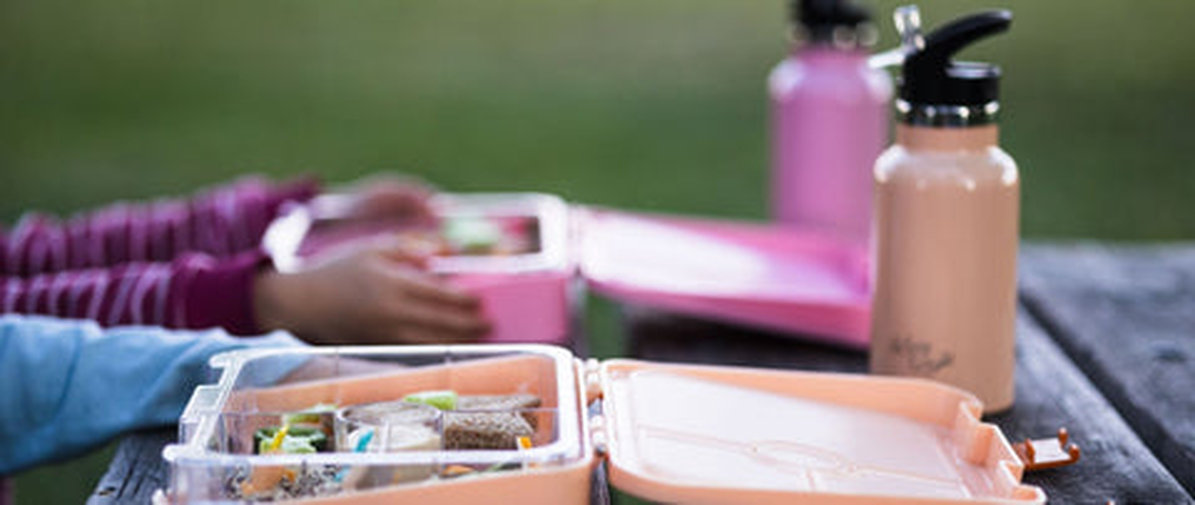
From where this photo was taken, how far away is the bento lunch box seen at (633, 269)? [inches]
around 46.3 in
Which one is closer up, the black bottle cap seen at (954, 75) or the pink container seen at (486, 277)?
the black bottle cap
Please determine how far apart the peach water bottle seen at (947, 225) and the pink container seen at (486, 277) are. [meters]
around 0.295 m
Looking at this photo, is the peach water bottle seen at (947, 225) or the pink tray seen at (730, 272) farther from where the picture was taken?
the pink tray
